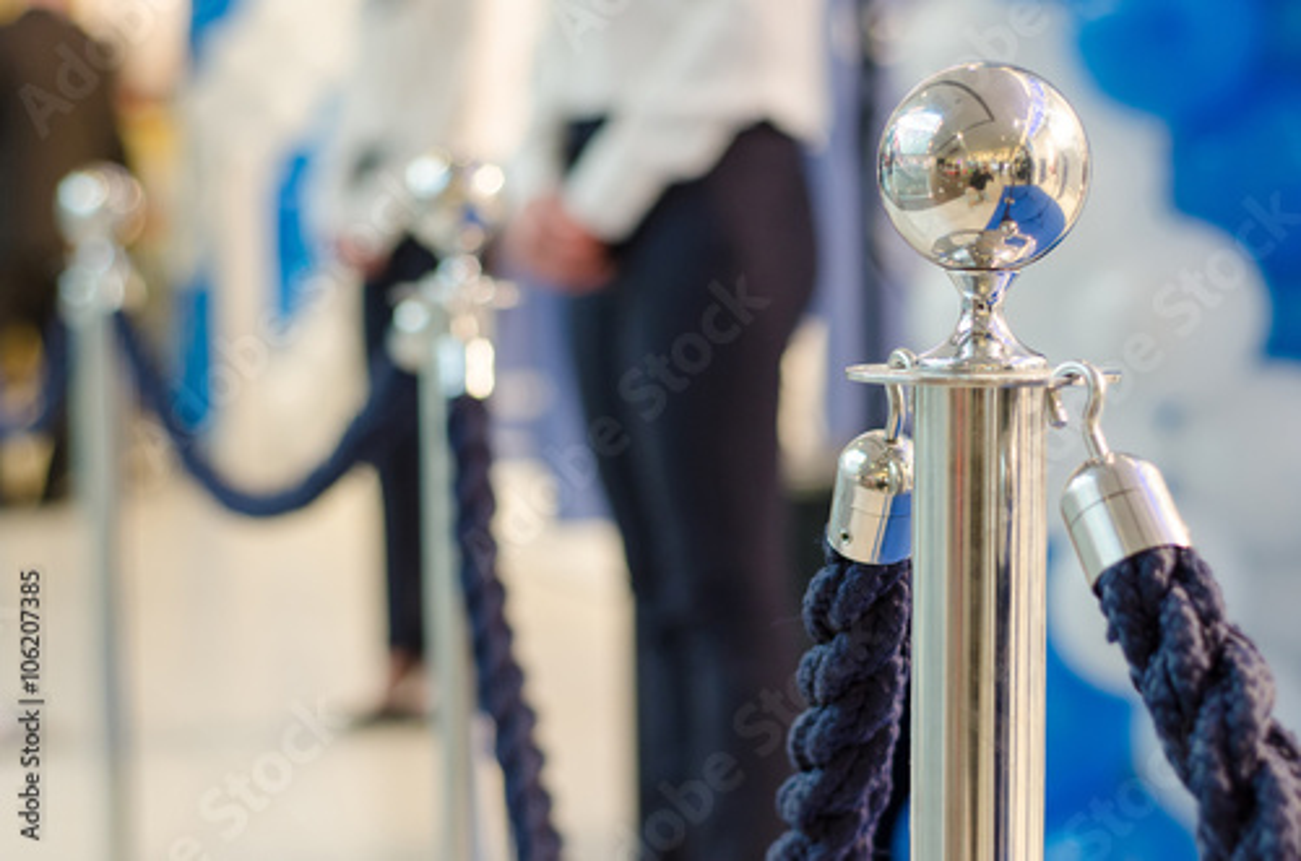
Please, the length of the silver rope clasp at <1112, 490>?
It measures roughly 10 centimeters.
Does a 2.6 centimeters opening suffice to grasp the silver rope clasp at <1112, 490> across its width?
nope
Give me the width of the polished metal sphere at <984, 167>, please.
10 centimeters, roughly.
